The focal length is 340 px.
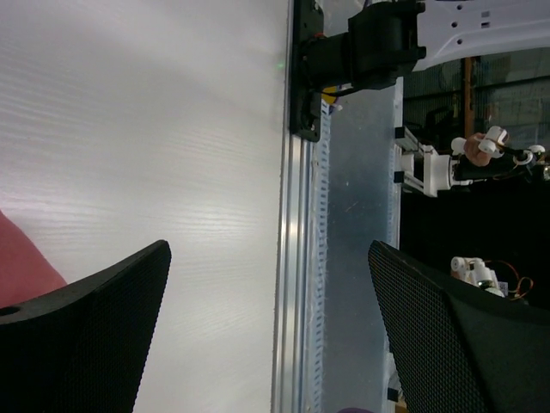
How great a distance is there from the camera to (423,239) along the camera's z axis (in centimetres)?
109.8

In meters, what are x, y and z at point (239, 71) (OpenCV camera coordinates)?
(-0.039, -0.144, 0.356)

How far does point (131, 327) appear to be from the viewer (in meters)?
0.111

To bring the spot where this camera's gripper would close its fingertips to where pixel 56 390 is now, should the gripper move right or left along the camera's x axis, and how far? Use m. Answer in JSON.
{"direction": "left", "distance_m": 0.045}

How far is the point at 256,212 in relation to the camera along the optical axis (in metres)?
0.385

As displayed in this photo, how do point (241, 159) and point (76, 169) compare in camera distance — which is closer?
point (76, 169)

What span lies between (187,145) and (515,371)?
0.915 ft

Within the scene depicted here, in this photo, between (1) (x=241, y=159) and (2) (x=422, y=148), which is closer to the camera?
(1) (x=241, y=159)

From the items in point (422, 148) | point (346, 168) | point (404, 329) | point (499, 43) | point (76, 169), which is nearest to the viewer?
point (404, 329)

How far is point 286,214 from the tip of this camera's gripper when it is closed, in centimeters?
29.1

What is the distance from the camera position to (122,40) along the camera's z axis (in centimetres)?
24.4

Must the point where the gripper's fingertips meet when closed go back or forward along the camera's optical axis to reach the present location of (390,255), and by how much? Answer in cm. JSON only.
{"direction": "back", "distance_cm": 2.1}

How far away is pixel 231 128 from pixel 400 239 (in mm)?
807

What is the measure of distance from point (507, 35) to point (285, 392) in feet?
1.603

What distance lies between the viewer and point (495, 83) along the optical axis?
10.665ft

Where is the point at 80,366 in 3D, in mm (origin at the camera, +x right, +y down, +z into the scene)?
(-48, 39, 82)

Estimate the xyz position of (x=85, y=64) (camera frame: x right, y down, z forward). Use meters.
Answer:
(-0.127, -0.096, 0.222)

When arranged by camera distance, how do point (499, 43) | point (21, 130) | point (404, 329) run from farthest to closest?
point (499, 43) → point (21, 130) → point (404, 329)

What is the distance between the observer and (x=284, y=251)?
436mm

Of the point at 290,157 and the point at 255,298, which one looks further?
the point at 290,157

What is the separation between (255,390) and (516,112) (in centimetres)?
379.1

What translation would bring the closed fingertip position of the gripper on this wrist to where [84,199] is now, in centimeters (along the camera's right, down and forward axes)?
(-12.4, -2.4, 7.4)

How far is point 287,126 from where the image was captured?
17.30 inches

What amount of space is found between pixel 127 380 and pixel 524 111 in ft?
13.079

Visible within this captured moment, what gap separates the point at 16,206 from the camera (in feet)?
0.627

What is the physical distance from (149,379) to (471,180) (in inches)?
41.80

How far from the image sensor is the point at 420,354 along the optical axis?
10.2 centimetres
